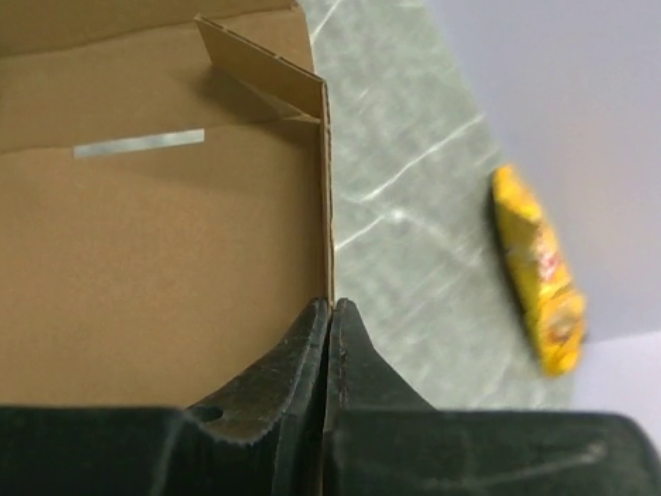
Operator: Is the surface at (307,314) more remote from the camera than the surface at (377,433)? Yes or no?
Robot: Yes.
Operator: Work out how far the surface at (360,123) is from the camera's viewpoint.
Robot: 0.451 meters.
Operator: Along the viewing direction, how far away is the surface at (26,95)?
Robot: 0.188 meters.
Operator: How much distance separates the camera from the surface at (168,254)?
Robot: 0.172 meters.
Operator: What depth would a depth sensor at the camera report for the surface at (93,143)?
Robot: 0.184 meters.
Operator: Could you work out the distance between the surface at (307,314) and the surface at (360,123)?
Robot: 0.344 meters.
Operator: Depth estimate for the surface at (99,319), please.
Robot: 0.173 meters.
